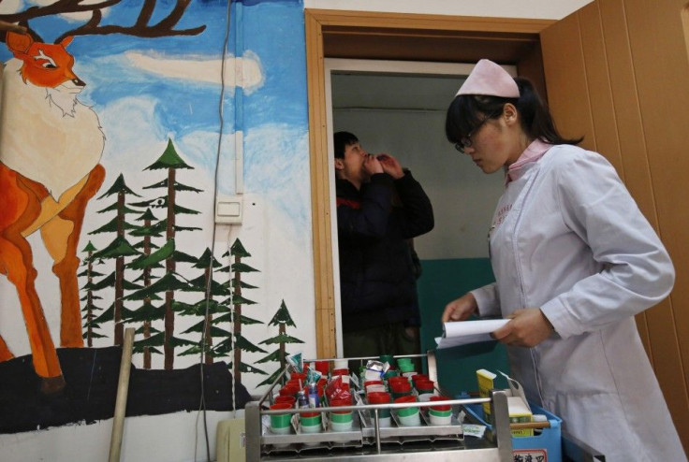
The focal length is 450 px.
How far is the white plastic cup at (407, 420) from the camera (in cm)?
66.2
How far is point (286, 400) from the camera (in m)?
0.757
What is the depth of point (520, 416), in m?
0.727
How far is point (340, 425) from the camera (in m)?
0.662
